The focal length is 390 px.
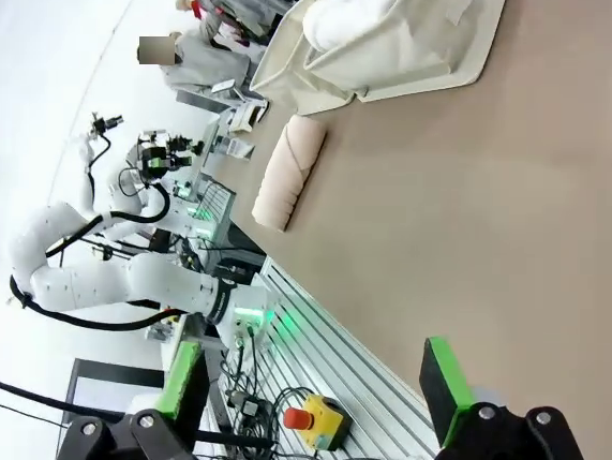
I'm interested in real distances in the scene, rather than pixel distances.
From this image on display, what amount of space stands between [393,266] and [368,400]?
0.947 ft

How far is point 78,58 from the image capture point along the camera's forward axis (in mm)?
4471

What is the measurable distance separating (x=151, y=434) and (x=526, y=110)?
1.247 ft

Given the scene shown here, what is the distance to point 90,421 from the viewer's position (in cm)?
8.4

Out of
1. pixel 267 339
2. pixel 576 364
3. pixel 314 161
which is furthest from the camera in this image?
pixel 267 339

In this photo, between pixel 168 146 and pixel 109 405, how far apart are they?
2.727ft

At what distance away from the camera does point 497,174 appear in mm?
332

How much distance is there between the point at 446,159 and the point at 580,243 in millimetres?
194

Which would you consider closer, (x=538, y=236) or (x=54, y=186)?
(x=538, y=236)

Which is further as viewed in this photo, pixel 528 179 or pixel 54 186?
pixel 54 186

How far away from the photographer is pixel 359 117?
2.053 ft

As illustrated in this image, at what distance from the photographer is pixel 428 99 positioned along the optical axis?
467mm

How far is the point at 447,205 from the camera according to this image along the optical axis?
382 mm

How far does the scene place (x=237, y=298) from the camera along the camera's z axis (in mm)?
1032

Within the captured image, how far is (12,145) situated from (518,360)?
19.068ft

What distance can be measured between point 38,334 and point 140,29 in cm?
434.4

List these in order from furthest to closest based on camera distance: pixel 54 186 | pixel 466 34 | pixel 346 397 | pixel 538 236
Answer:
pixel 54 186, pixel 346 397, pixel 466 34, pixel 538 236

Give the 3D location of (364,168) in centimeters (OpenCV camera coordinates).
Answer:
(8.5, -8.9, 55.4)

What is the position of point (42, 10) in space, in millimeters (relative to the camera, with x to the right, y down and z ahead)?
(-3796, -3185, 4003)

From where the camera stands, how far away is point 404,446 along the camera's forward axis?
485 mm

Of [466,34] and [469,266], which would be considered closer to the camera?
[469,266]

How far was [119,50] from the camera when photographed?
15.554ft

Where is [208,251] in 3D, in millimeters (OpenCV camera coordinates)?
(-534, 114, 2081)
